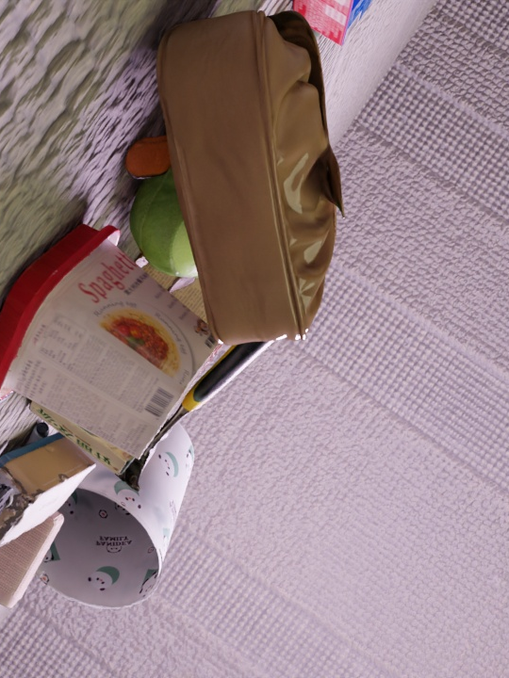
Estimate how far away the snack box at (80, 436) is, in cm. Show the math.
Edges: (196, 278), (74, 444)
Physical size ≈ 20.3 cm
Size in the image = √((196 − 74)² + (444 − 278)²) = 206 px
Focal length ≈ 860 px
Distance = focal length × physical size / size in the image = 860 × 20.3 / 206 = 84.7 cm
